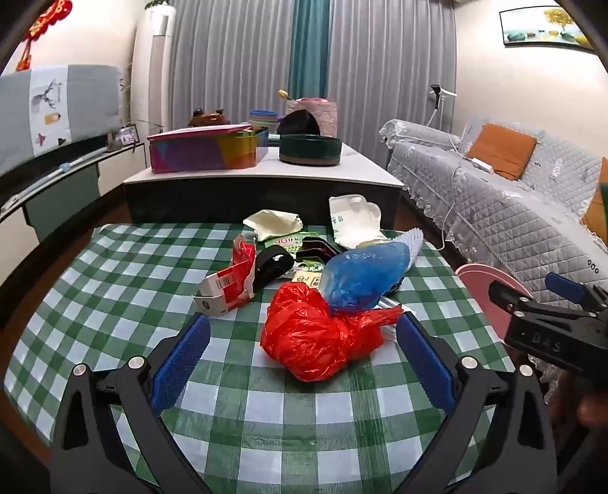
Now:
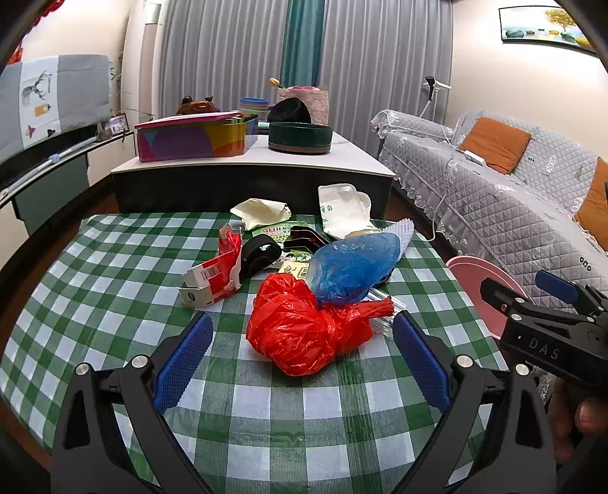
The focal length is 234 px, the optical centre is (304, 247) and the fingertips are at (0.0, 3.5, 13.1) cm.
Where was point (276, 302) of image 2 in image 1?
[290, 310]
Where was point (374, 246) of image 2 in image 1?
[385, 255]
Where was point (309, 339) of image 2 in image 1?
[322, 345]
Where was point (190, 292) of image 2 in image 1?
[205, 300]
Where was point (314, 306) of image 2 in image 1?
[327, 313]
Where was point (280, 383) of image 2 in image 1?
[293, 389]
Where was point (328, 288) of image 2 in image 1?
[340, 296]
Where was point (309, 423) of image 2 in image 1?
[321, 428]
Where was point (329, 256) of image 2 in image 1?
[341, 265]
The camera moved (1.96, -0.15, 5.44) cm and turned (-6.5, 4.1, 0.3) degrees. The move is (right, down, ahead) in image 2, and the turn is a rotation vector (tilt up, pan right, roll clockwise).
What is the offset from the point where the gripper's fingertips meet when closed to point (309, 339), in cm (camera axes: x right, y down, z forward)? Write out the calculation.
Same point in image 1: (322, 345)
Lens distortion: too large to triangulate
Estimated depth: about 17.3 cm
Right of the camera: about 0.4 cm
Down from the camera: about 7.1 cm
From the fingertips = (right, down, depth) - fingertips = (0.4, 7.1, 17.3) - (0.0, 3.5, 13.1) = (0.4, 3.6, 4.2) cm
Would the fingertips close on that exact spot? no
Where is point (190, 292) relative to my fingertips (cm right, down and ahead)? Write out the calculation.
Same point in image 1: (205, 300)
Lens distortion: too large to triangulate
Estimated depth: about 22.4 cm
Right of the camera: about -12.0 cm
Down from the camera: about 4.7 cm
From the fingertips = (right, down, depth) - fingertips = (-12.0, 4.7, 22.4) - (0.0, 3.5, 13.1) = (-12.0, 1.2, 9.3) cm
Would the fingertips close on that exact spot? no
